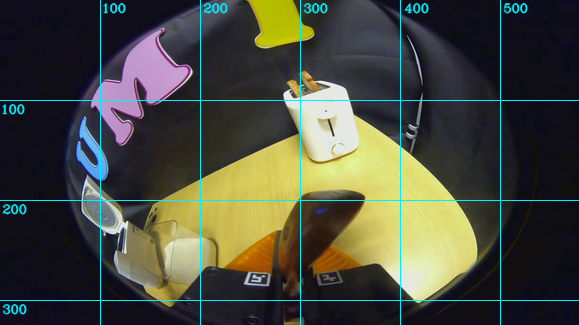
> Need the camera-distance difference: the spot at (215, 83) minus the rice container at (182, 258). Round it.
14 centimeters
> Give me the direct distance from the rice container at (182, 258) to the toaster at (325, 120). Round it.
37 centimeters
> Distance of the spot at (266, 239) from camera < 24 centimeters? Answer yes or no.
Yes
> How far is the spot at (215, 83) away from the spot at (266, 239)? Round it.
38 centimeters
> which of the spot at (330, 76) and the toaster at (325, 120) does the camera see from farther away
The spot at (330, 76)
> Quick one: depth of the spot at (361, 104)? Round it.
40 centimeters
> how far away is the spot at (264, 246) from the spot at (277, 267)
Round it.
3 centimeters
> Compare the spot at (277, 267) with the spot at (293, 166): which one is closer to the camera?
The spot at (277, 267)
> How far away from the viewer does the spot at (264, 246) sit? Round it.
10 centimeters
